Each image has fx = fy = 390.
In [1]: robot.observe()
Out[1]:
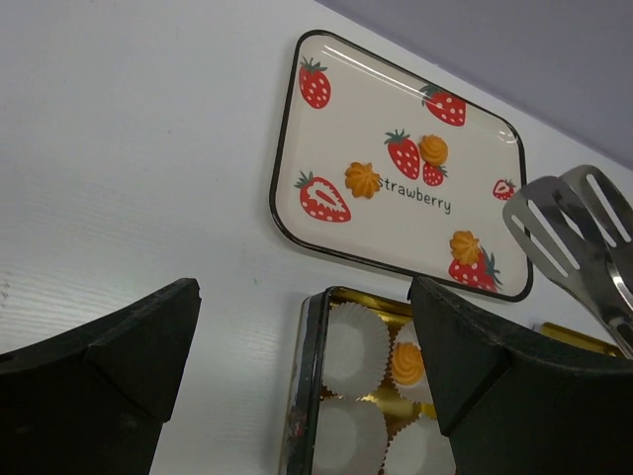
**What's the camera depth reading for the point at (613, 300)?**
Approx. 19.9 centimetres

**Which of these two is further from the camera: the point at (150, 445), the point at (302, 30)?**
The point at (302, 30)

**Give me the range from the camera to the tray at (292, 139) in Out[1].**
Approx. 39.8 centimetres

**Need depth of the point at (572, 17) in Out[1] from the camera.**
Approx. 45.5 centimetres

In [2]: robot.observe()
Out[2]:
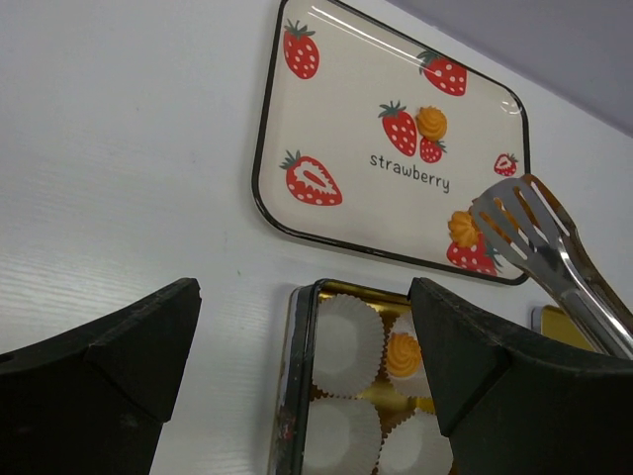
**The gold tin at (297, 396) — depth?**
Approx. 27.8 centimetres

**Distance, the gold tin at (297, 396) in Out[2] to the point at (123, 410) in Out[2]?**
Approx. 20.1 centimetres

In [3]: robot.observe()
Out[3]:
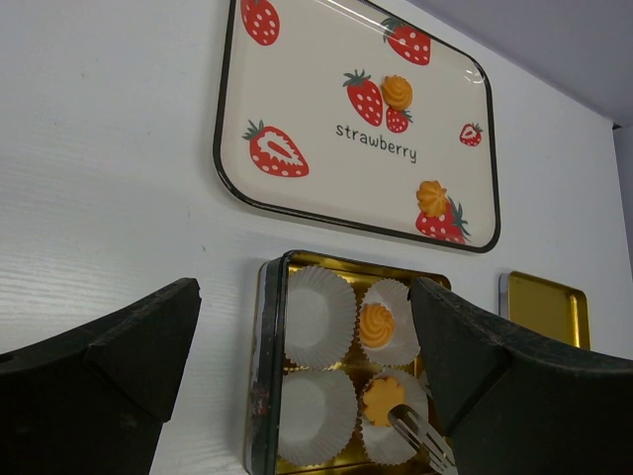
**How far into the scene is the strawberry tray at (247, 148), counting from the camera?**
Approx. 33.6 centimetres

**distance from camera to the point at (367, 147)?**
Approx. 40.4 centimetres

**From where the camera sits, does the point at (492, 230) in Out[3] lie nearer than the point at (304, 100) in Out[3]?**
No

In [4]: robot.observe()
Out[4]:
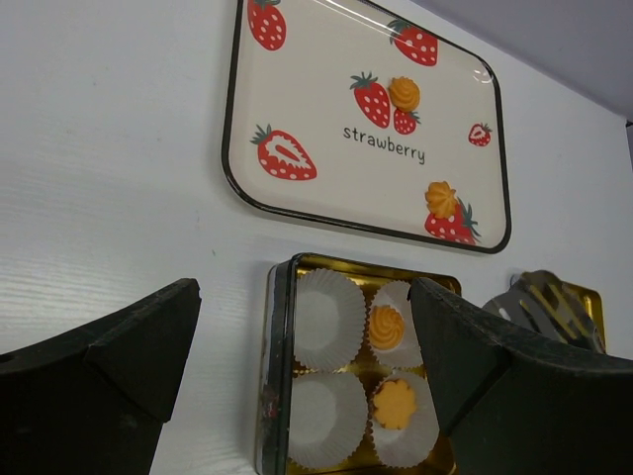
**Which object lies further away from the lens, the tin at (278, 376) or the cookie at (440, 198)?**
The cookie

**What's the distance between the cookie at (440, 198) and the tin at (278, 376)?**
Approx. 26.3 centimetres

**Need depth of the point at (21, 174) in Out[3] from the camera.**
Approx. 25.5 centimetres

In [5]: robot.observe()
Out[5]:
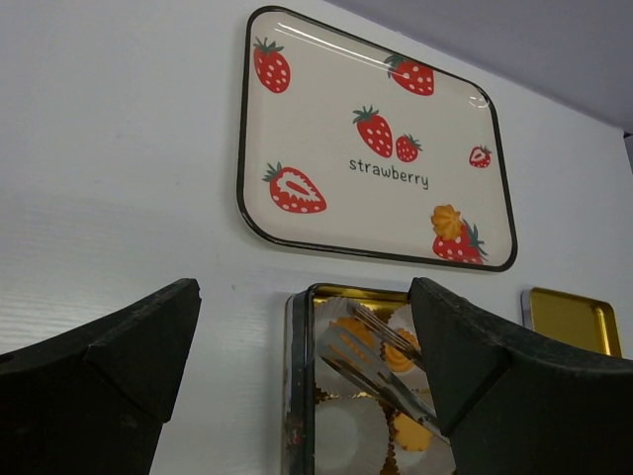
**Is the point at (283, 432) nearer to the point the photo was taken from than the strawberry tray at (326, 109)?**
Yes

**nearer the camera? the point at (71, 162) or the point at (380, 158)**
The point at (71, 162)

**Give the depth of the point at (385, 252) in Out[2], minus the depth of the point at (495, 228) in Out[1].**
-12.7 centimetres

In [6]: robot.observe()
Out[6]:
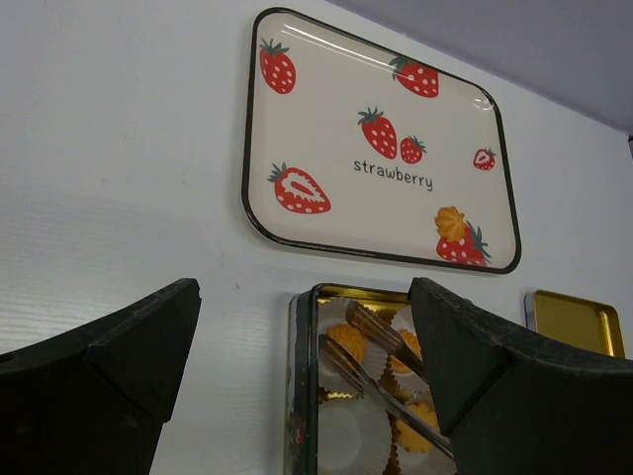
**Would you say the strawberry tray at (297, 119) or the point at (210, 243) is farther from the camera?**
The strawberry tray at (297, 119)

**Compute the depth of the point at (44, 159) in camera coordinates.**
Approx. 28.8 centimetres

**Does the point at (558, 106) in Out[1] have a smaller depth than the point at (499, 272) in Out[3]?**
No

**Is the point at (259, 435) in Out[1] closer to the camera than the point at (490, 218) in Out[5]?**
Yes

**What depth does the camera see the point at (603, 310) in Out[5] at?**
Approx. 53.2 centimetres

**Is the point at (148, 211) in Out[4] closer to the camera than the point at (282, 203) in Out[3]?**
Yes

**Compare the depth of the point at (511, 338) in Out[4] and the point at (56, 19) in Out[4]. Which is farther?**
The point at (56, 19) in Out[4]

